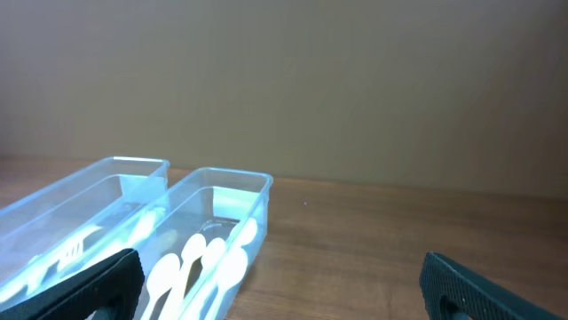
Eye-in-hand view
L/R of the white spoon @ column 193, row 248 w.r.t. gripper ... left
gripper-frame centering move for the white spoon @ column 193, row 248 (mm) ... 127 left; 217 down
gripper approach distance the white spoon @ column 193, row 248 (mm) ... 249
